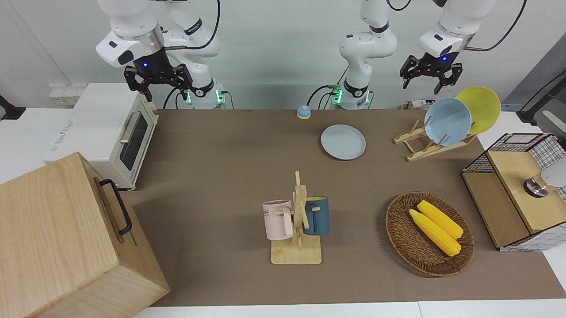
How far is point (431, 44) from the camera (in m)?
0.64
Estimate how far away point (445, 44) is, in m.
0.63
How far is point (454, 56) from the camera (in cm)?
68.7
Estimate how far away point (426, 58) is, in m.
0.72
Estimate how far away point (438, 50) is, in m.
0.64
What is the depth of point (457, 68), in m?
0.74
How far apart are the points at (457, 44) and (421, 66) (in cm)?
11.8
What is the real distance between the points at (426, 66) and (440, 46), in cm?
11.6
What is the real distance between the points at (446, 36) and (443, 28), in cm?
2.2
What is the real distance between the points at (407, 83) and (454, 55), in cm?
14.4
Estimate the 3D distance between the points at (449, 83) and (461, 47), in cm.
13.9
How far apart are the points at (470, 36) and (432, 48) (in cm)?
8.6
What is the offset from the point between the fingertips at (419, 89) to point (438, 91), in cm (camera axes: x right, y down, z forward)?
4.6, 1.1, -2.4
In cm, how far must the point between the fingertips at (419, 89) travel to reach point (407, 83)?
5.5
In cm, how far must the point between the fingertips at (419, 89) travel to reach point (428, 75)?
6.4
